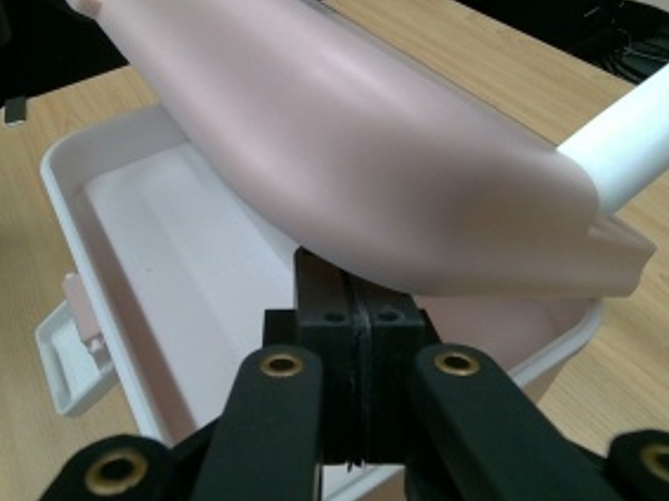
Point column 525, row 114 and point column 140, row 173: which one is nearer to the camera? Point column 140, row 173.
Which is more close to camera, point column 490, row 379 or point column 74, row 190? Point column 490, row 379.
Of the two, point column 209, row 334 and point column 407, row 329, which one is farther back? Point column 209, row 334.
depth from camera for point column 268, row 254
I need it in m. 0.226 m.
Tell me how far it is between point column 407, row 329 and point column 209, row 334. I need it in m. 0.137 m.
